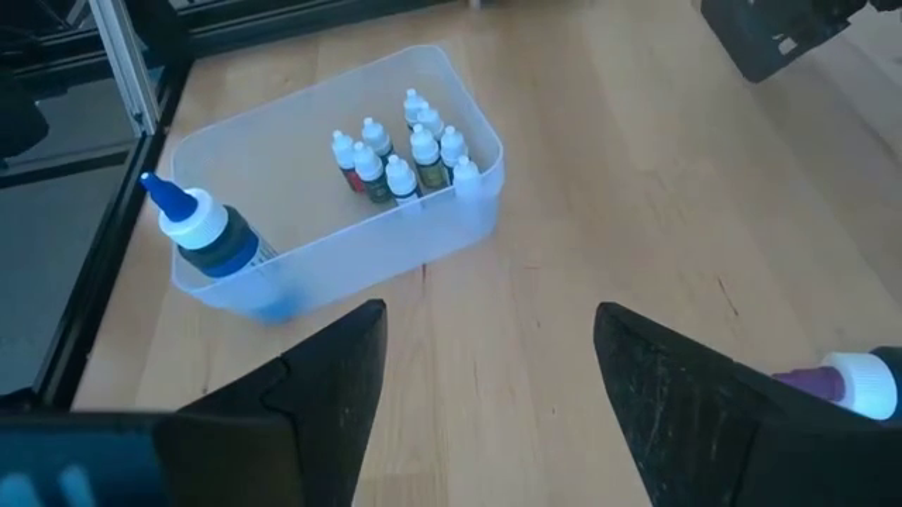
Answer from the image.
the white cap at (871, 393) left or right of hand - right
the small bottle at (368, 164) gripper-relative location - left 0.06 m; up 0.00 m; forward 0.20 m
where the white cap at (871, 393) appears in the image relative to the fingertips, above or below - below
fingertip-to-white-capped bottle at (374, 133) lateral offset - left 0.06 m
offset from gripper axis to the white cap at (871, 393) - right 0.16 m; down 0.06 m
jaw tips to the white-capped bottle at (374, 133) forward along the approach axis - 0.21 m
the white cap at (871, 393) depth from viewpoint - 0.19 m
